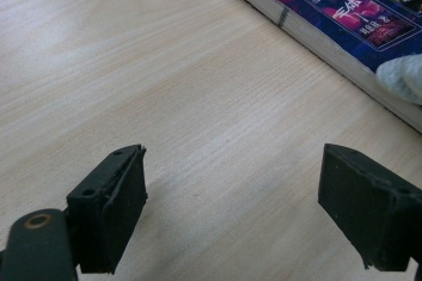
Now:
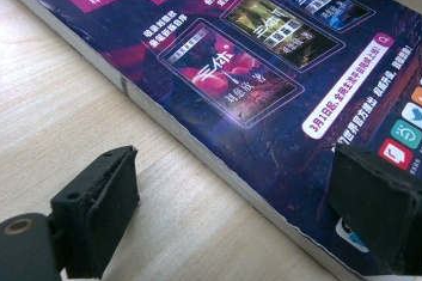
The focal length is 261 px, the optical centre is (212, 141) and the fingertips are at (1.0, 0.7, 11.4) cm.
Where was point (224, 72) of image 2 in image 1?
[355, 13]
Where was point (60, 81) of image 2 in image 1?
[227, 14]
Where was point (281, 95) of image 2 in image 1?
[404, 32]
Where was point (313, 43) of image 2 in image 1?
out of view
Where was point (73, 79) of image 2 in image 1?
[237, 13]
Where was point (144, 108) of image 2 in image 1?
[294, 34]
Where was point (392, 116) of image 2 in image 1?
out of view
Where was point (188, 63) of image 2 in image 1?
[327, 5]
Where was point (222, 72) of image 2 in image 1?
[354, 13]
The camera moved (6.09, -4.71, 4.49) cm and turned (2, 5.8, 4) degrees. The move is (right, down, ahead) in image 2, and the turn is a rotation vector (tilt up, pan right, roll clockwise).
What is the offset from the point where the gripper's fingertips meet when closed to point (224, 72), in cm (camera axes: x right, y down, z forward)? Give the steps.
Same point in image 1: (355, 13)
Lens distortion: small
With the camera's turn undone = (355, 13) rotated by (-2, -5.8, -4) degrees = (312, 22)
Disparity in x = 312 - 224 = 88 px
Pixels from centre = 312 - 212 = 100 px
Depth = (focal length * move right - pixels from centre * move ahead) / disparity = (261 * 6.09 - 100 * 4.49) / 88 = (1589.49 - 449) / 88 = 1140.49 / 88 = 13.0 cm
Right of the camera = (x - centre x) * depth / focal length = (224 - 212) * 13.0 / 261 = 0.6 cm
Down from the camera = (y - centre y) * depth / focal length = (72 - 141) * 13.0 / 261 = -3.4 cm
Offset = (right, down, depth) - fingertips = (0.6, -3.4, 13.0) - (1.0, 0.7, 11.4) = (-0.4, -4.1, 1.6) cm
Between the fingers? no
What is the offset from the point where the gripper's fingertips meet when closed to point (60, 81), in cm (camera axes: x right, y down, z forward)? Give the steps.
Same point in image 1: (227, 14)
Lens distortion: small
With the camera's turn undone = (227, 14) rotated by (-2, -5.8, -4) degrees = (192, 25)
Disparity in x = 192 - 60 = 132 px
Pixels from centre = 192 - 212 = -20 px
Depth = (focal length * move right - pixels from centre * move ahead) / disparity = (261 * 6.09 - (-20) * 4.49) / 132 = (1589.49 - (-89.8)) / 132 = 1679.29 / 132 = 12.7 cm
Right of the camera = (x - centre x) * depth / focal length = (60 - 212) * 12.7 / 261 = -7.4 cm
Down from the camera = (y - centre y) * depth / focal length = (81 - 141) * 12.7 / 261 = -2.9 cm
Offset = (right, down, depth) - fingertips = (-7.4, -2.9, 12.7) - (1.0, 0.7, 11.4) = (-8.4, -3.6, 1.3) cm
Between the fingers? no
